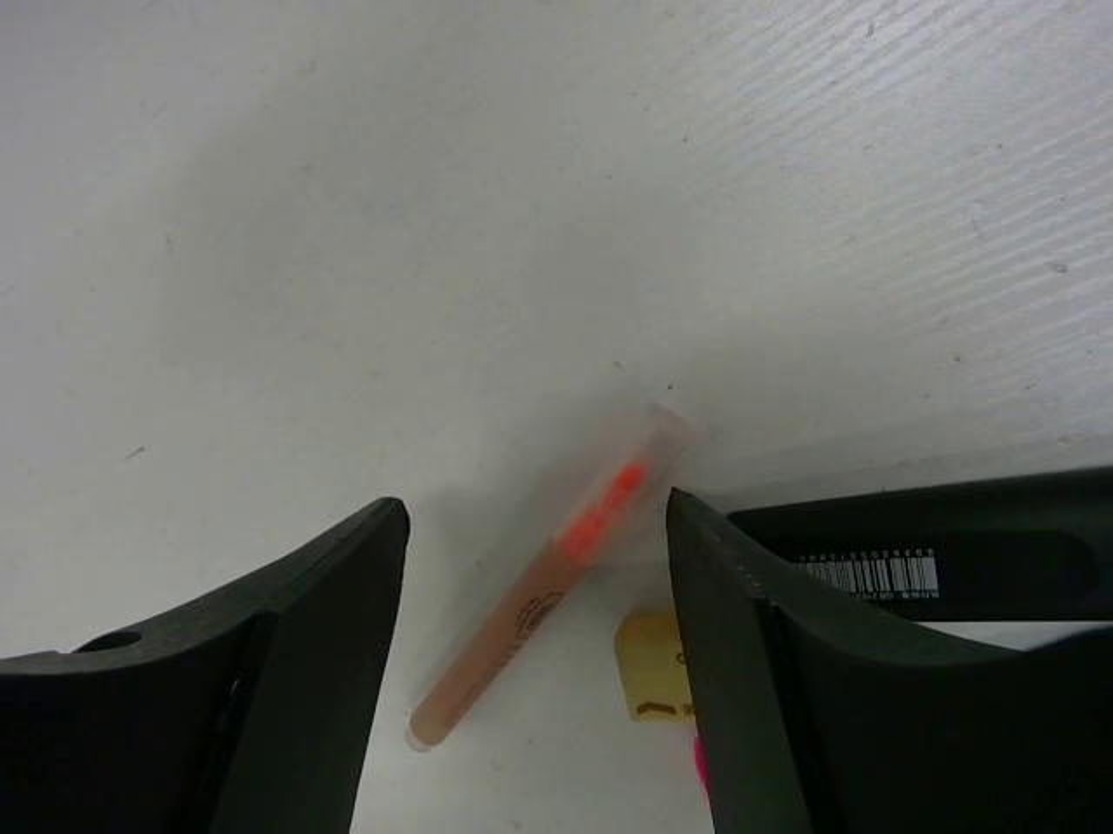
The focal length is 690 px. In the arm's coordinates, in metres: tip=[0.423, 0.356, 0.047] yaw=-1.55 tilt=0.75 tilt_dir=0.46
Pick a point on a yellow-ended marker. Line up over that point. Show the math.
Yellow-ended marker: pixel (653, 668)
Spot straight below the gripper: (558, 493)
Offset right in the image ~ 0.025 m
Offset up in the image ~ -0.036 m
Image right, in the arm's axes = (cos(yaw), sin(yaw)) = (cos(-1.55), sin(-1.55)) = (0.021, -1.000)
Image up, in the arm's axes = (-sin(yaw), cos(yaw)) = (1.000, 0.021)
Move = offset right * image right + offset up * image up = 0.025 * (0.021, -1.000) + (-0.036) * (1.000, 0.021) = (-0.035, -0.026) m
Goal = tip + move = (0.423, 0.356) + (-0.035, -0.026) = (0.388, 0.330) m
Distance to move = sqrt((-0.035)**2 + (-0.026)**2) = 0.044 m
Already lined up (within 0.02 m)? 0.044 >= 0.02, so no
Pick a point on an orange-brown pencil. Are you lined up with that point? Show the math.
Orange-brown pencil: pixel (548, 600)
Spot straight below the gripper: (558, 493)
Offset right in the image ~ -0.002 m
Offset up in the image ~ -0.027 m
Image right, in the arm's axes = (cos(yaw), sin(yaw)) = (cos(-1.55), sin(-1.55)) = (0.021, -1.000)
Image up, in the arm's axes = (-sin(yaw), cos(yaw)) = (1.000, 0.021)
Move = offset right * image right + offset up * image up = -0.002 * (0.021, -1.000) + (-0.027) * (1.000, 0.021) = (-0.027, 0.001) m
Goal = tip + move = (0.423, 0.356) + (-0.027, 0.001) = (0.396, 0.357) m
Distance to move = sqrt((-0.027)**2 + 0.001**2) = 0.027 m
Lined up (within 0.02 m)? 0.027 >= 0.02, so no
